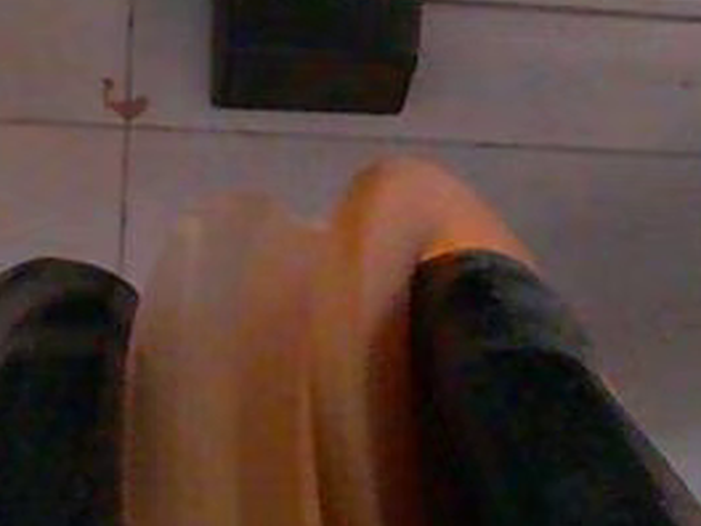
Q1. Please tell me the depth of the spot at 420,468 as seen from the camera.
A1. About 7.6 cm

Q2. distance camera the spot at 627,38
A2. About 66.2 cm

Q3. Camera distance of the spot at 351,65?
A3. About 59.5 cm

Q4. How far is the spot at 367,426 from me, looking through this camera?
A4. About 7.5 cm

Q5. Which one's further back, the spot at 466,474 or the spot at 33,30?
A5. The spot at 33,30

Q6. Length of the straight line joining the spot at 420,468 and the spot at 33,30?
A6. About 53.8 cm

